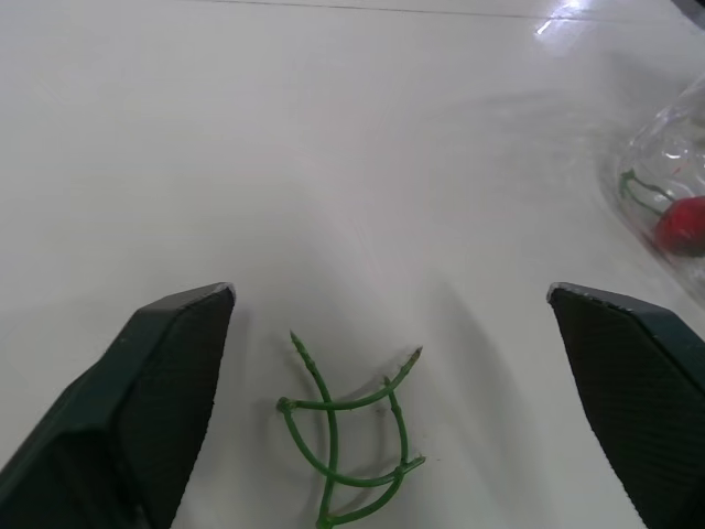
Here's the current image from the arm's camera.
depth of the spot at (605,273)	0.20 m.
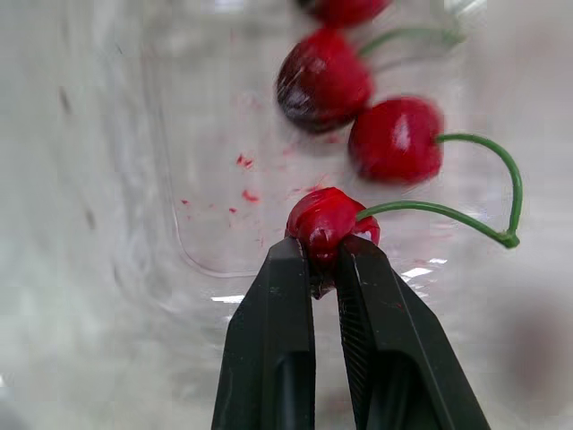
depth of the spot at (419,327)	0.06 m.
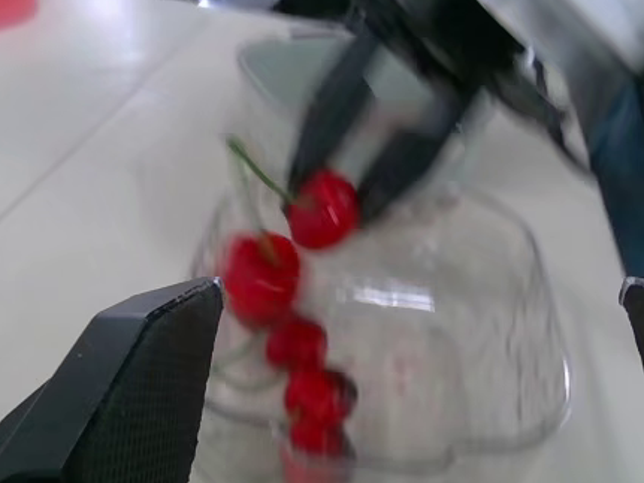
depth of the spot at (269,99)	0.36 m.
